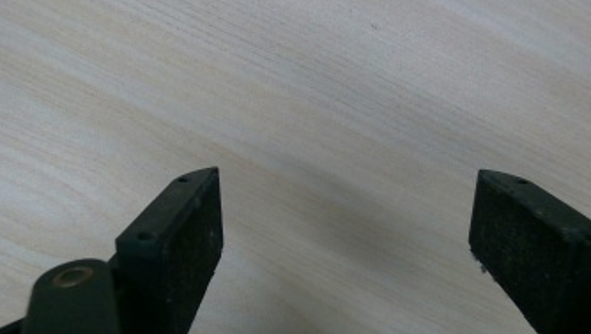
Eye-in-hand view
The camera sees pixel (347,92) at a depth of 13.9 cm.
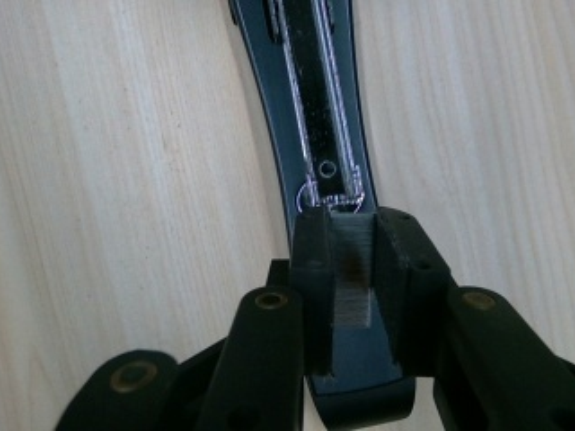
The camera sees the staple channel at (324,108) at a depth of 14.2 cm.
